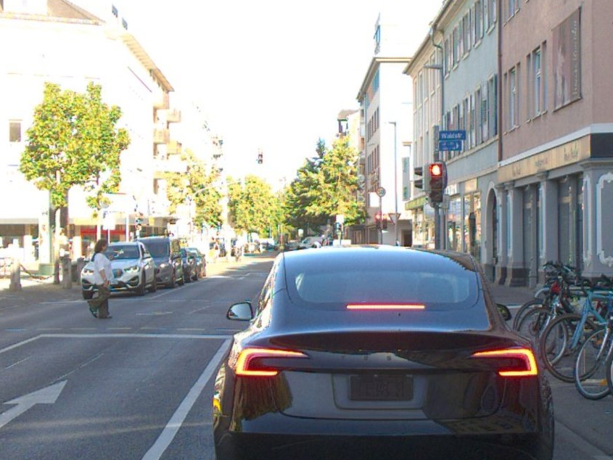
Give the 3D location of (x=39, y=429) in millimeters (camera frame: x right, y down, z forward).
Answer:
(-2154, 1531, 9525)

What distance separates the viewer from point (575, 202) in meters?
30.1

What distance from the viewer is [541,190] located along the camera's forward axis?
32.6 meters

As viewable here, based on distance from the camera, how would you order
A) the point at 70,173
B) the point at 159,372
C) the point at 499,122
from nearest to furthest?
the point at 159,372, the point at 499,122, the point at 70,173

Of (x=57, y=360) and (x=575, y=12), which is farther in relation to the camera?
(x=575, y=12)

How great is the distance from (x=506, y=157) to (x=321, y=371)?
3390 cm

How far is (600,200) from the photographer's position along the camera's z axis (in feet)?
88.9

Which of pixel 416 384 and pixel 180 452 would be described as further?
pixel 180 452

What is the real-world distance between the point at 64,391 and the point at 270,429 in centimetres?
674

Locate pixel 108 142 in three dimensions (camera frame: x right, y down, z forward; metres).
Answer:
(-8.72, -3.67, 52.02)

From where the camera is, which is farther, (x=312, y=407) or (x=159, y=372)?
(x=159, y=372)

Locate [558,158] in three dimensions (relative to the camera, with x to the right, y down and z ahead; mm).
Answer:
(6614, -1784, 30531)

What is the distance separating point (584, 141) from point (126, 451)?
69.9 feet

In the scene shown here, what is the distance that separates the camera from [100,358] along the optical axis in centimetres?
1567

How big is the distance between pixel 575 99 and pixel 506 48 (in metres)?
10.0

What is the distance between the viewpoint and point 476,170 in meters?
45.3

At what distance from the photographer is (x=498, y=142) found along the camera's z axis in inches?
1596

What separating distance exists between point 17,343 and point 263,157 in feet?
154

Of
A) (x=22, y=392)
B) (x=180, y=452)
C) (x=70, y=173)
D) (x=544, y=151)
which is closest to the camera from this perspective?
(x=180, y=452)

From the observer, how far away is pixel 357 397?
5693mm

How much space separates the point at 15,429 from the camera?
31.1 ft

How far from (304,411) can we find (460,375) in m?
0.78

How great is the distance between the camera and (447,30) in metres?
53.4
